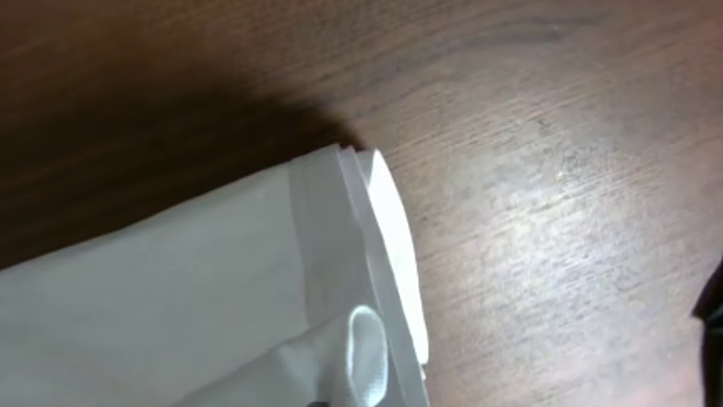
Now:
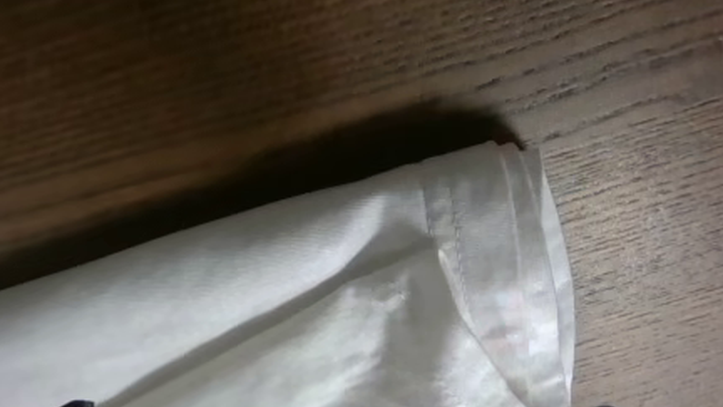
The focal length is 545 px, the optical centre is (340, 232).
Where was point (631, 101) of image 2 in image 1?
[420, 82]
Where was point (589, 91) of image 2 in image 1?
[390, 77]
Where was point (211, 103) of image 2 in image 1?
[137, 105]
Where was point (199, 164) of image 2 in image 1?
[134, 148]
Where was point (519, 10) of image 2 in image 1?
[333, 29]
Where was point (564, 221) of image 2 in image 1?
[393, 168]
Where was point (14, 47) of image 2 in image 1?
[1, 78]
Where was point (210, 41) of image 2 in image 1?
[132, 64]
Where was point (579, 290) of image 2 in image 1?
[415, 217]
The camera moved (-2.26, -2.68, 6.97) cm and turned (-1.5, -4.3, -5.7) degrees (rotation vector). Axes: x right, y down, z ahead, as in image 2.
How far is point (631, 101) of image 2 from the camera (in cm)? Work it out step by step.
Same point in image 1: (420, 82)
Lens distortion: small
Corrected for the turn = (420, 82) rotated by (1.5, 4.3, 5.7) degrees = (479, 75)
Parallax in x = 479 - 631 = -152 px
Pixels from centre = 479 - 340 = 139 px
Depth = (focal length · move right - pixels from centre · move ahead) / parallax = (545 · (-2.26) - 139 · 6.97) / (-152) = (-1231.7 - 968.83) / (-152) = -2200.53 / (-152) = 14.5 cm
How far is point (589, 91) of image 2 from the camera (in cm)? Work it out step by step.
Same point in image 1: (390, 77)
Lens distortion: small
Corrected for the turn = (390, 77) rotated by (1.5, 4.3, 5.7) degrees = (448, 68)
Parallax in x = 448 - 589 = -141 px
Pixels from centre = 448 - 340 = 108 px
Depth = (focal length · move right - pixels from centre · move ahead) / parallax = (545 · (-2.26) - 108 · 6.97) / (-141) = (-1231.7 - 752.76) / (-141) = -1984.46 / (-141) = 14.1 cm
